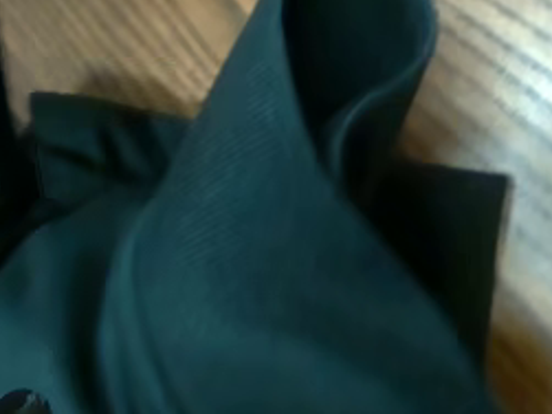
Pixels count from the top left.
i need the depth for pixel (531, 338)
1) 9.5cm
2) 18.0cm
2
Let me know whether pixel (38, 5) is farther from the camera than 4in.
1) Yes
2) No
1
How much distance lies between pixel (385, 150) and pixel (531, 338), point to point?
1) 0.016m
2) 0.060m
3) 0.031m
2
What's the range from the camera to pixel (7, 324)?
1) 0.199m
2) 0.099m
1
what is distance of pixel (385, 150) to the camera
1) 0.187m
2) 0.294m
1
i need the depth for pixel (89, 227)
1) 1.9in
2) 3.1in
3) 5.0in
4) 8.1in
4
